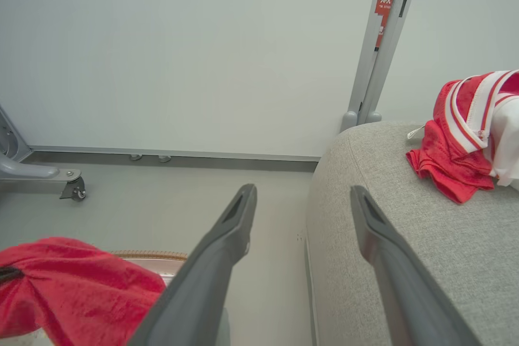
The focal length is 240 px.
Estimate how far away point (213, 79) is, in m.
0.579
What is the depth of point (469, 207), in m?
0.227
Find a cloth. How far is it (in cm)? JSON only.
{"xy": [509, 137], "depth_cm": 20.8}
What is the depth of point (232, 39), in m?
0.527
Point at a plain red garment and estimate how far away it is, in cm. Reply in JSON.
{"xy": [450, 160], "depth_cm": 24.5}
